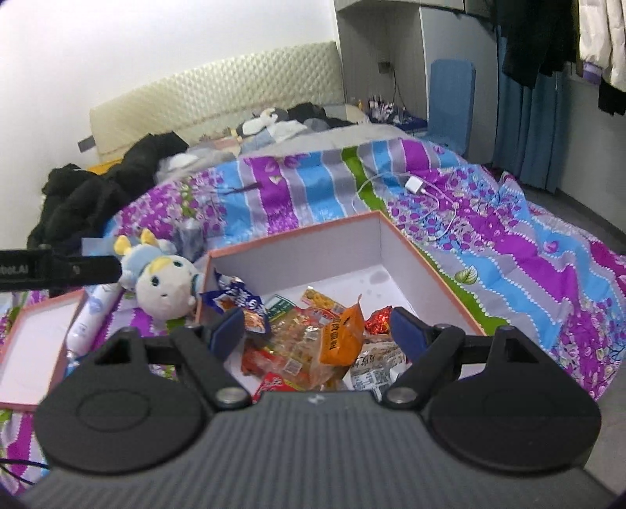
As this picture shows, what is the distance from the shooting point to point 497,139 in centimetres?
196.1

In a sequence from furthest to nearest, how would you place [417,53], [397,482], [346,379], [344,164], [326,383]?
[417,53] → [344,164] → [326,383] → [346,379] → [397,482]

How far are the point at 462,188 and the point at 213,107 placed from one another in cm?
165.4

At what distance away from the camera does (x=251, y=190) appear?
0.748 meters

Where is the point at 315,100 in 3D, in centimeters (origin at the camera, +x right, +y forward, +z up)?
(-2.0, 184.8, 98.5)

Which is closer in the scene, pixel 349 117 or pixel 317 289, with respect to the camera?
pixel 317 289

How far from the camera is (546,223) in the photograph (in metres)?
0.530

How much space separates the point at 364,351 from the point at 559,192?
2376mm

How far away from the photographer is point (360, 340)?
315mm

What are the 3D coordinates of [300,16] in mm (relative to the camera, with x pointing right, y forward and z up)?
(-125, 1589, 1588)

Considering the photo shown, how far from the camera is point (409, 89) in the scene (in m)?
1.779

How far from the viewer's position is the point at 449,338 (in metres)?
0.082

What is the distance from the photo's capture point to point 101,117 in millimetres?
1475

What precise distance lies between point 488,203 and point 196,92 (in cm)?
181.4

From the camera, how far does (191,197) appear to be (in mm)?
709

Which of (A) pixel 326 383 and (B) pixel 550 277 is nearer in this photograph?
(A) pixel 326 383

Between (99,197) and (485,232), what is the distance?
3.623ft

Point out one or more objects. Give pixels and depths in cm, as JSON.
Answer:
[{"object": "pink box", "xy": [297, 234], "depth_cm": 48.9}, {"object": "snacks", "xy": [309, 336], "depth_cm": 39.1}, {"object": "orange packet", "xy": [342, 340], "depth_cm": 29.8}]
